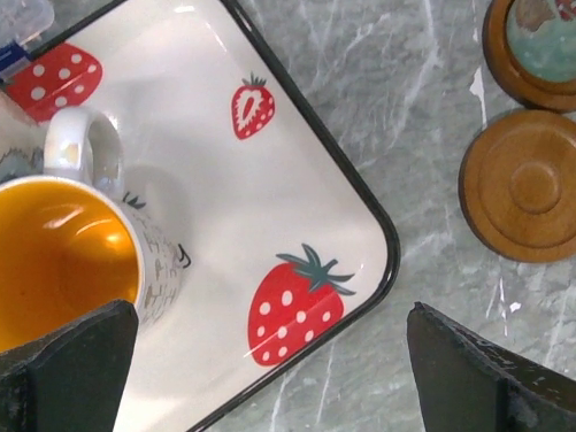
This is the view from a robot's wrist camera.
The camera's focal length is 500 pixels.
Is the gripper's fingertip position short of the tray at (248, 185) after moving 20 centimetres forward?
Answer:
No
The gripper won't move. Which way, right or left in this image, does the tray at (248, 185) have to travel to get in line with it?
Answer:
Right
